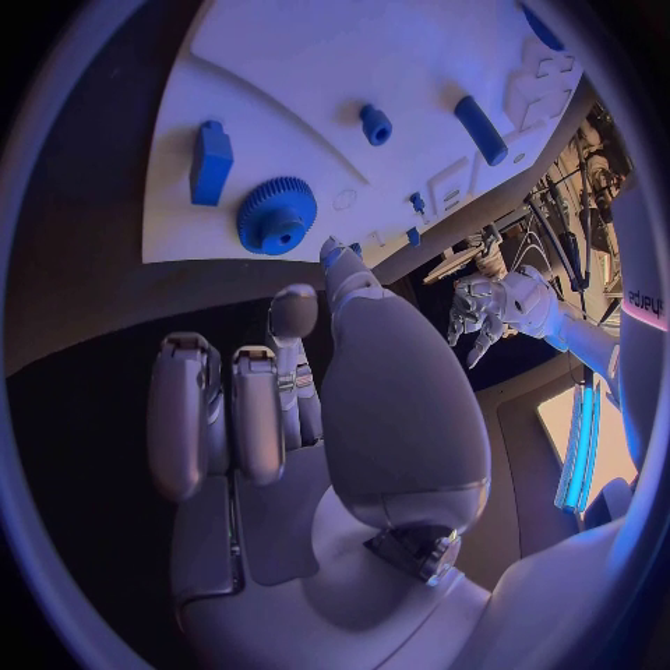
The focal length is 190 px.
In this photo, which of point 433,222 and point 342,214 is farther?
point 433,222

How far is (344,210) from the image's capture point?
16.5cm

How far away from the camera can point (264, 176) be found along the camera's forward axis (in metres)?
0.094

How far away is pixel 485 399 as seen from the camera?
2.058 m

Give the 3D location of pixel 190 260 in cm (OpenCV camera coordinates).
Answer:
(-11.5, -5.0, 12.7)

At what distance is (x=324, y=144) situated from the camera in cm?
9.0

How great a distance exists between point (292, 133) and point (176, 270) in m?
0.128

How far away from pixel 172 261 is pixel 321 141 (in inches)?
5.15

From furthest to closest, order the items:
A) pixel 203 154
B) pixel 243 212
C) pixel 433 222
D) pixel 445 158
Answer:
pixel 433 222 > pixel 445 158 > pixel 243 212 > pixel 203 154

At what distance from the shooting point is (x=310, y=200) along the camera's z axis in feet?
0.386

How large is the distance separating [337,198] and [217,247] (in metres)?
0.106

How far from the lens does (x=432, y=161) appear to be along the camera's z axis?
0.131 m

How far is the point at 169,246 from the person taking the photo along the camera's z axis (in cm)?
10.0

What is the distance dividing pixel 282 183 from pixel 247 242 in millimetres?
41

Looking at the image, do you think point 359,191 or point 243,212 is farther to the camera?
point 359,191

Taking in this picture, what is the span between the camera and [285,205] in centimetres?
11.0

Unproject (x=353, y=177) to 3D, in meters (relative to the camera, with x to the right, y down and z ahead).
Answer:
(0.019, -0.099, 0.128)

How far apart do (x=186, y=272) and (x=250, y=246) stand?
72 millimetres

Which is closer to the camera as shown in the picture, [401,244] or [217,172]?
[217,172]

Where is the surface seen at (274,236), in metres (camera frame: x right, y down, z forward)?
(-0.037, -0.053, 0.118)

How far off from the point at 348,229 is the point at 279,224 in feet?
0.376

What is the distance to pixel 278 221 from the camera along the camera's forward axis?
0.362ft

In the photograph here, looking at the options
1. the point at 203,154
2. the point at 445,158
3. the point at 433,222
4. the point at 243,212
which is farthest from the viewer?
the point at 433,222
